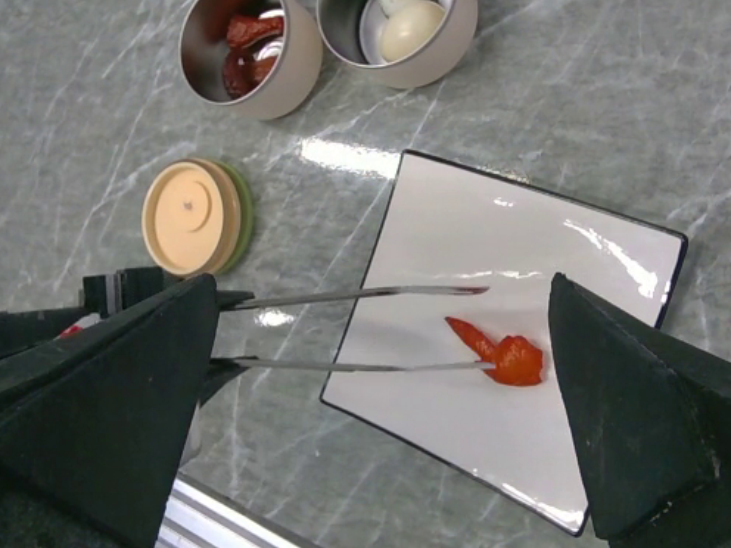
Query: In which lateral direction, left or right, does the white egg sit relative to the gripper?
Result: right
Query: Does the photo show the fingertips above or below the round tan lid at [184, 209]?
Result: below
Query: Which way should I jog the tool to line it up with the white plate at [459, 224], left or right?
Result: right
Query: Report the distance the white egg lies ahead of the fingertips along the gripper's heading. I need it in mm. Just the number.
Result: 313
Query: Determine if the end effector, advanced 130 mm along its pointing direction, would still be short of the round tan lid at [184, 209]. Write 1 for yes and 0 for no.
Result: 1
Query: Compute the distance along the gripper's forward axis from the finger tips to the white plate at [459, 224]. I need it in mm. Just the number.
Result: 198
